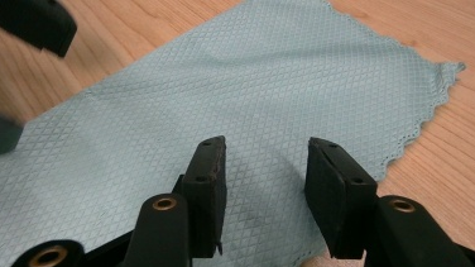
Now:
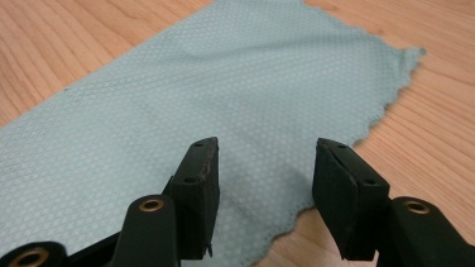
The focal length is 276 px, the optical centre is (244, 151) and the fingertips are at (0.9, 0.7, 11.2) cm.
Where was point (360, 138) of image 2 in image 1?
[394, 158]
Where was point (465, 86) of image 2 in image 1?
out of view
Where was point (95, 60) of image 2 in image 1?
[115, 60]
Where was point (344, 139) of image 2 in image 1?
[375, 157]
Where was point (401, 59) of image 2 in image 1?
[438, 74]
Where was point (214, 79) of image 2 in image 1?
[239, 86]
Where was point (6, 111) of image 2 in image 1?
[22, 111]
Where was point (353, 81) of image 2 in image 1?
[386, 96]
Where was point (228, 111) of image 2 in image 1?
[253, 122]
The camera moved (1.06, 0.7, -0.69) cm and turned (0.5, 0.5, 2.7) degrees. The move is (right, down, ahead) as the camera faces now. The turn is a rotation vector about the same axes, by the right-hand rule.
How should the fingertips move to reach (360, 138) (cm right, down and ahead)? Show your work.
Match in image 1: (394, 158)
Lens distortion: small
With the camera's turn undone = (394, 158) rotated by (-0.5, -0.5, -2.7) degrees = (391, 153)
Parallax in x = 391 − 360 = 31 px
Pixels from centre = 391 − 244 = 147 px
Depth = (focal length × move right − pixels from centre × move ahead) ÷ parallax = (276 × 1.06 − 147 × (-0.69)) ÷ 31 = (292.56 − (-101.43)) ÷ 31 = 393.99 ÷ 31 = 12.7 cm
Right of the camera = (x − centre x) × depth ÷ focal length = (360 − 244) × 12.7 ÷ 276 = 5.3 cm
Down from the camera = (y − centre y) × depth ÷ focal length = (138 − 151) × 12.7 ÷ 276 = -0.6 cm
From the fingertips = (right, down, depth) − fingertips = (5.3, -0.6, 12.7) − (0.9, 0.7, 11.2) = (4.4, -1.3, 1.5) cm
Between the fingers? no
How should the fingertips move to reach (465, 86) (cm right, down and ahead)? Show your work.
Match in image 1: out of view, so can't triangulate
Estimated depth ≈ 14.3 cm
Right of the camera ≈ 11.6 cm
Down from the camera ≈ -3.4 cm
From the fingertips = (right, down, depth) − fingertips = (11.6, -3.4, 14.3) − (0.9, 0.7, 11.2) = (10.7, -4.1, 3.1) cm
Between the fingers? no
